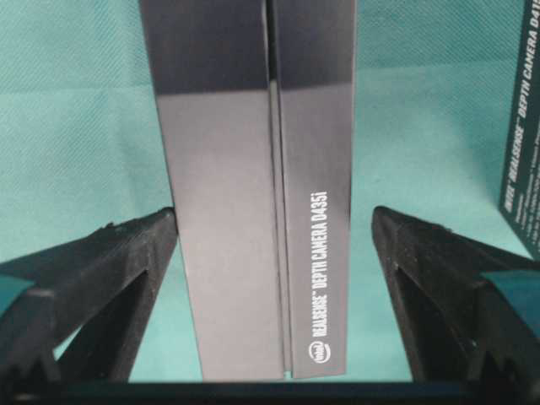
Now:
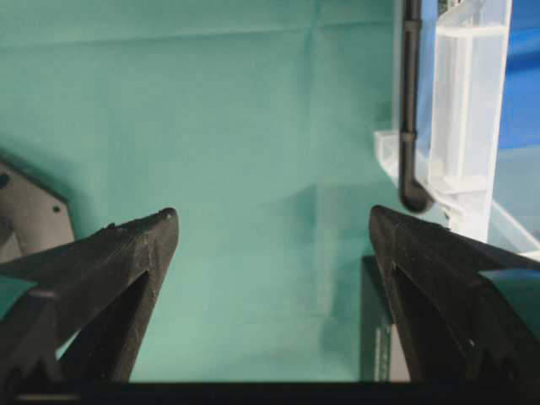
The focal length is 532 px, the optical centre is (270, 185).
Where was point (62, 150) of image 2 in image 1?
out of view
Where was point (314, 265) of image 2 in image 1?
out of view
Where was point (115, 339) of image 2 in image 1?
on the gripper
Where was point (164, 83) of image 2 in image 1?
out of view
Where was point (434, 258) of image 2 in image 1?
on the gripper
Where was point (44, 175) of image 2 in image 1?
out of view
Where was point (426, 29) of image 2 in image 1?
out of view
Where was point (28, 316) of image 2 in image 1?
on the gripper
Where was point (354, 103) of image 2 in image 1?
out of view
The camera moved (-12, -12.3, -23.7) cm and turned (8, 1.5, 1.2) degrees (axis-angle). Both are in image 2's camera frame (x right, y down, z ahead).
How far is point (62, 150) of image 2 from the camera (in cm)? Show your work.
In image 1: out of view, so can't triangulate
Estimated depth ≈ 37.8 cm
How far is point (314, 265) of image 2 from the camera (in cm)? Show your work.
In image 1: out of view, so can't triangulate
Estimated depth ≈ 44.0 cm
